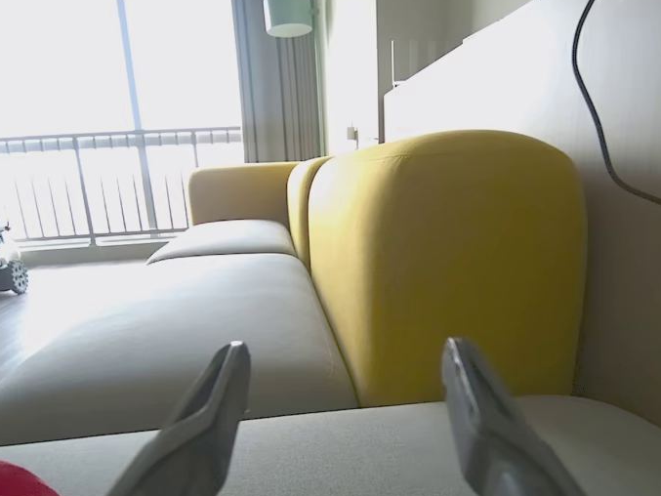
1. Depth of the yellow backrest near column 445, row 257 from the viewer? Round it. Reply in plain English.
The depth is 0.6 metres.
2. distance from camera to point column 33, row 164? Round it. Reply in plain English.
I'd estimate 3.3 metres.
3. Compute the depth of point column 286, row 164 in camera coordinates. Round it. Reply in plain English.
That's 2.6 metres.
